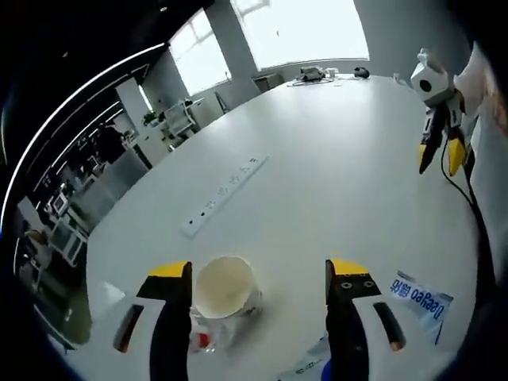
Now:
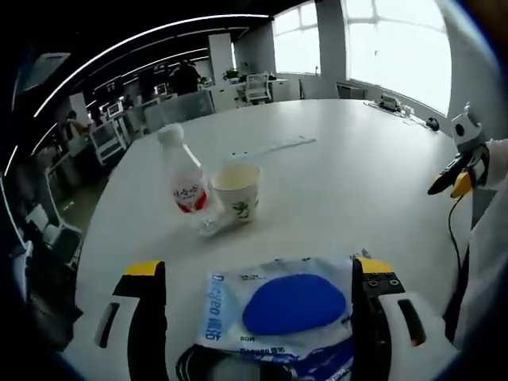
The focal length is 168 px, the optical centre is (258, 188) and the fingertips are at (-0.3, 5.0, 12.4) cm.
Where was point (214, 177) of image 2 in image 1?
[199, 301]
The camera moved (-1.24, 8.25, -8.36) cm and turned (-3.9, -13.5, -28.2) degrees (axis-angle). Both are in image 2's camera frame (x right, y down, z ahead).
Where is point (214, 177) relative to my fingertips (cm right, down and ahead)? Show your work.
Match in image 1: (199, 301)
Lens distortion: too large to triangulate
Depth by eye ≈ 24.4 cm
Right of the camera ≈ -6.6 cm
Down from the camera ≈ -1.7 cm
Offset = (right, down, depth) − fingertips = (-6.6, -1.7, 24.4) − (-0.3, 5.0, 12.4) = (-6.3, -6.7, 12.0) cm
Between the fingers? no
